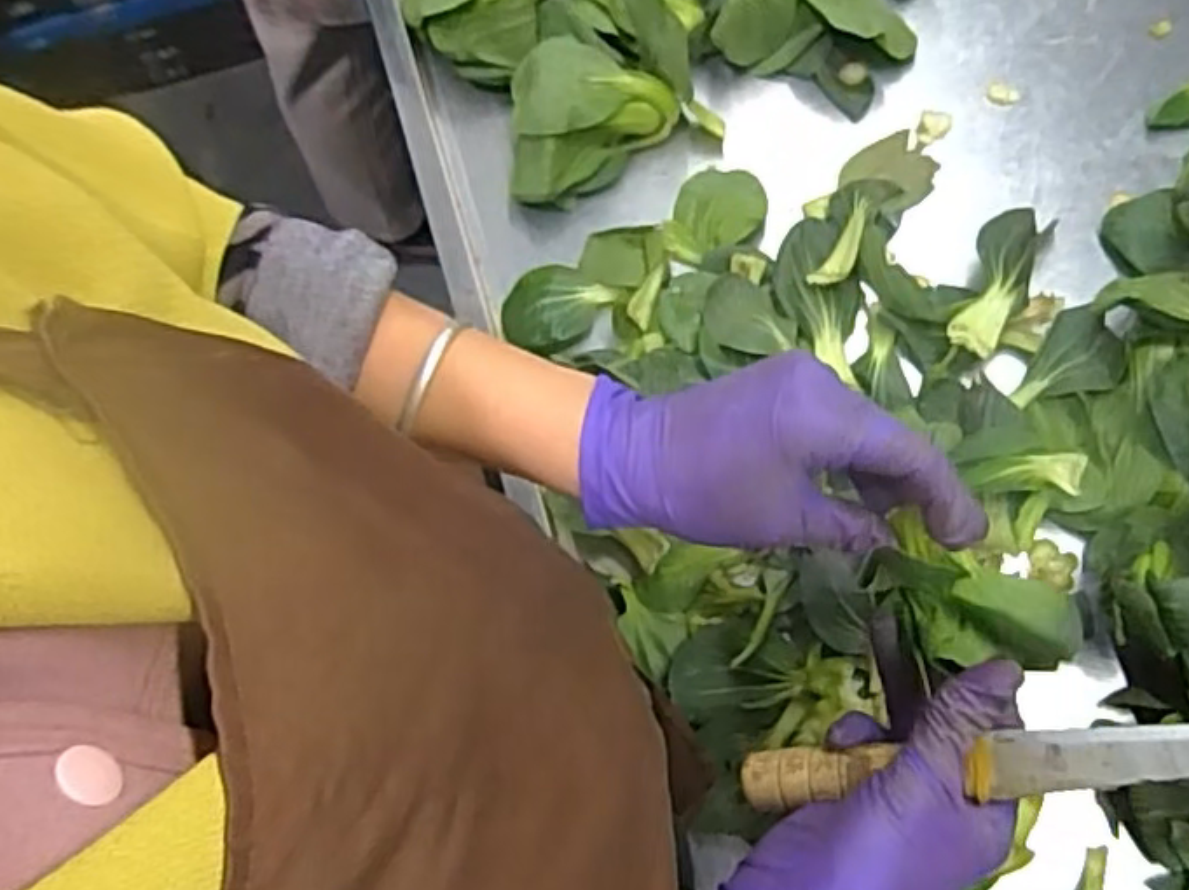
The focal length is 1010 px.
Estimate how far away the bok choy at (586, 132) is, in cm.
62.3
